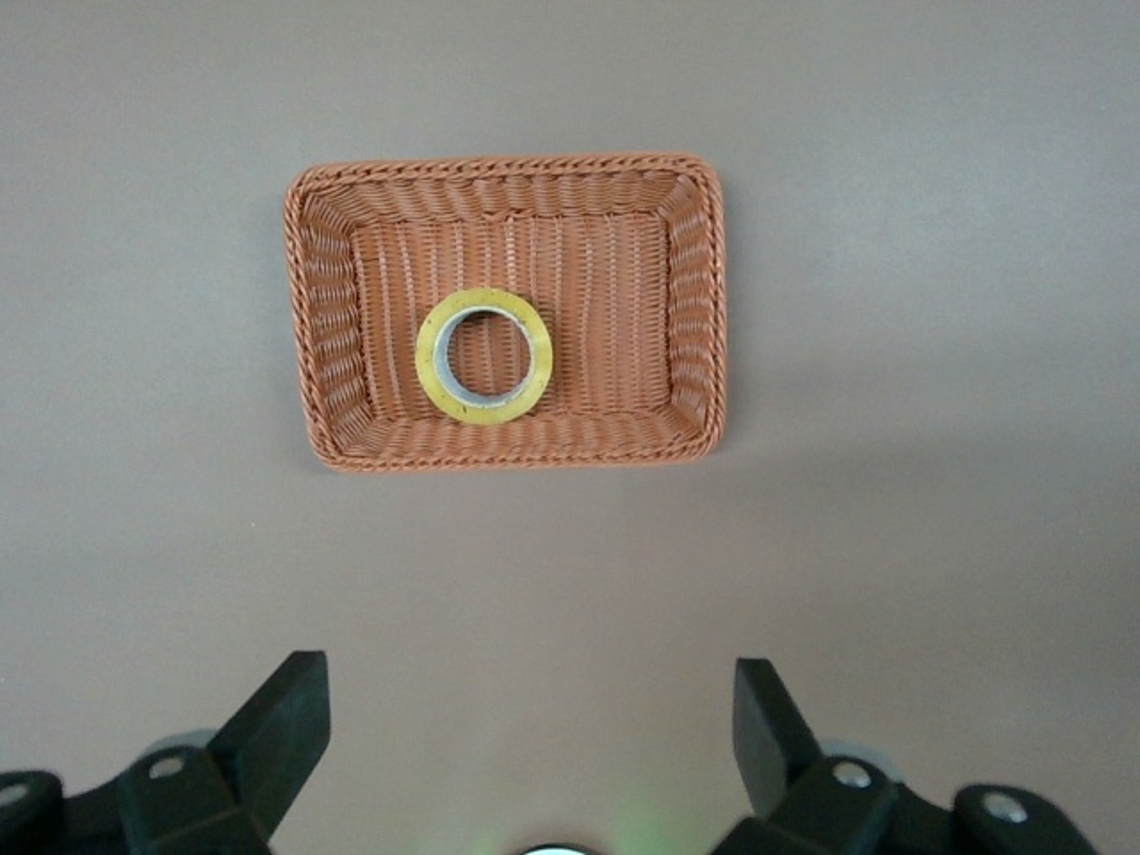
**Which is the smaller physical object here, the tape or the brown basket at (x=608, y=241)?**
tape

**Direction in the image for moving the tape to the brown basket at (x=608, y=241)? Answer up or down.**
up

